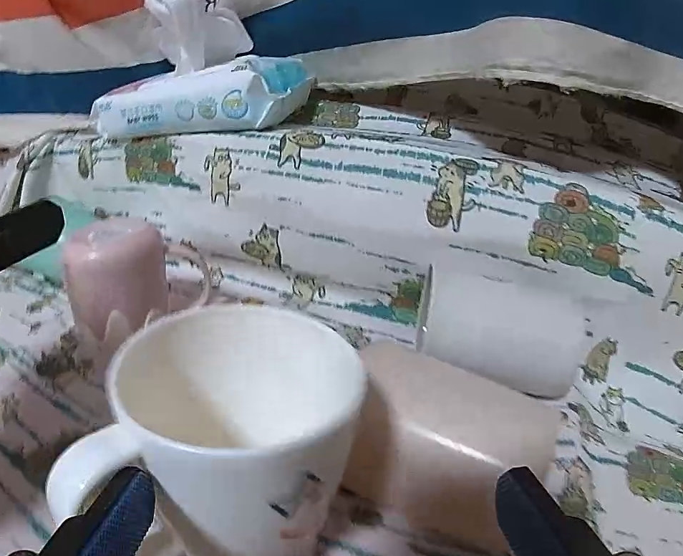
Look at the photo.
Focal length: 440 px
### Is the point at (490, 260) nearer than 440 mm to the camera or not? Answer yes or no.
Yes.

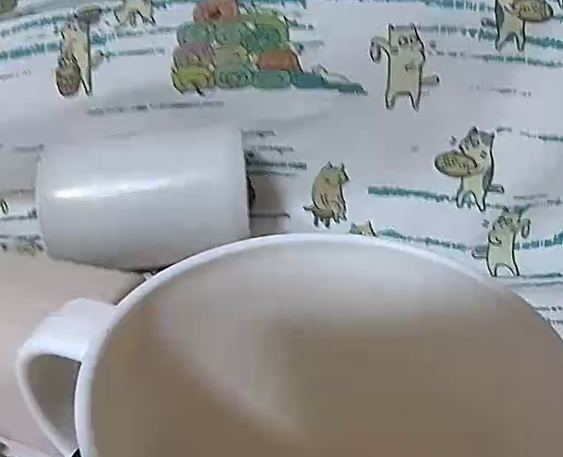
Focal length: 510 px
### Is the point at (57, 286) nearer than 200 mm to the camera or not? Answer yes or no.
Yes.

